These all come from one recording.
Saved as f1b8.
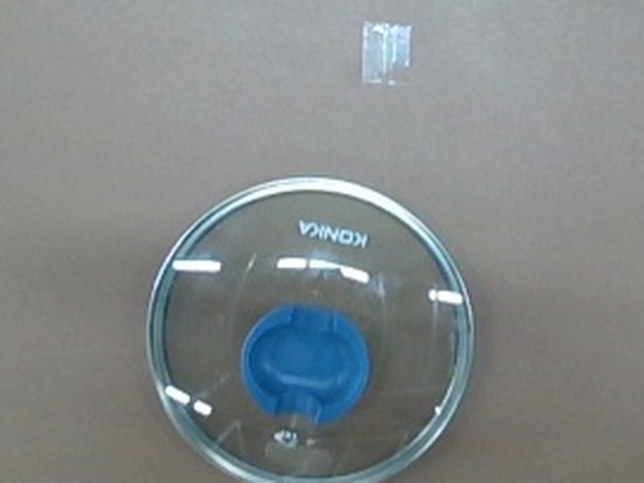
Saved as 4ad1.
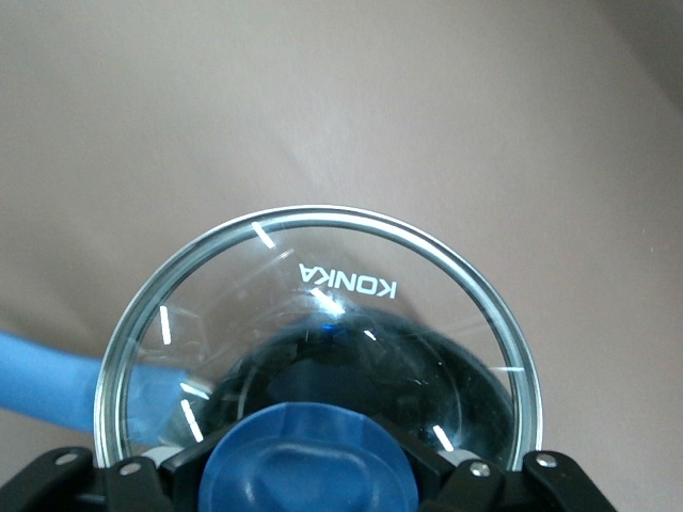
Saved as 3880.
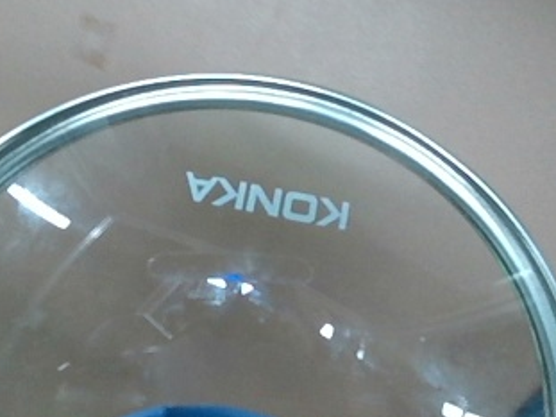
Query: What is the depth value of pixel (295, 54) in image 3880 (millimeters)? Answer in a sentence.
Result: Along the camera's viewing axis, pixel (295, 54) in image 3880 is 418 millimeters out.
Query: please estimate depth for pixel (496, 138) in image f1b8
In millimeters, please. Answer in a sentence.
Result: The estimated depth of pixel (496, 138) in image f1b8 from the camera is 470 millimeters.
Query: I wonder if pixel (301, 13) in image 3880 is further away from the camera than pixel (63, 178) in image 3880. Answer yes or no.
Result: Yes
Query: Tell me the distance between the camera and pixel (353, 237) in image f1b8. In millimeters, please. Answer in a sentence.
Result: The estimated depth of pixel (353, 237) in image f1b8 from the camera is 481 millimeters.
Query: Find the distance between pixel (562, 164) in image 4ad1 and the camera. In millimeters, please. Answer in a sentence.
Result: The distance from the camera to pixel (562, 164) in image 4ad1 comes out to 276 millimeters.
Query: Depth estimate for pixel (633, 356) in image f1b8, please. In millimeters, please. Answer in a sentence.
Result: The scene depth at pixel (633, 356) in image f1b8 is 482 millimeters.
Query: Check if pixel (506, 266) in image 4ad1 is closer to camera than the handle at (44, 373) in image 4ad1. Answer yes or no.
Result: No
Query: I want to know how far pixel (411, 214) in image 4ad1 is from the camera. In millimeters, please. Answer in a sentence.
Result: From where the picture was taken, pixel (411, 214) in image 4ad1 is about 274 millimeters away.
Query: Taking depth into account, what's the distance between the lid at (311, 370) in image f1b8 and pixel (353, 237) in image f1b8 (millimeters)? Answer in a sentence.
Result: The direct distance between the lid at (311, 370) in image f1b8 and pixel (353, 237) in image f1b8 works out to 79 millimeters.
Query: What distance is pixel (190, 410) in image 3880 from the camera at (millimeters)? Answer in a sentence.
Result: The distance from the camera to pixel (190, 410) in image 3880 comes out to 118 millimeters.
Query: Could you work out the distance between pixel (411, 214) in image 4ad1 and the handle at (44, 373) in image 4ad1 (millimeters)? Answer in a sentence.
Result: The 3D distance between pixel (411, 214) in image 4ad1 and the handle at (44, 373) in image 4ad1 comes to 214 millimeters.
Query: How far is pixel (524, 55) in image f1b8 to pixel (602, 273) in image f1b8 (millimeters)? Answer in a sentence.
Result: The 3D distance between pixel (524, 55) in image f1b8 and pixel (602, 273) in image f1b8 comes to 120 millimeters.
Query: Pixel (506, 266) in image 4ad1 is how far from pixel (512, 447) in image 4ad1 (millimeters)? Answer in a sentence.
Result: As the crow flies, pixel (512, 447) in image 4ad1 to pixel (506, 266) in image 4ad1 is 143 millimeters.
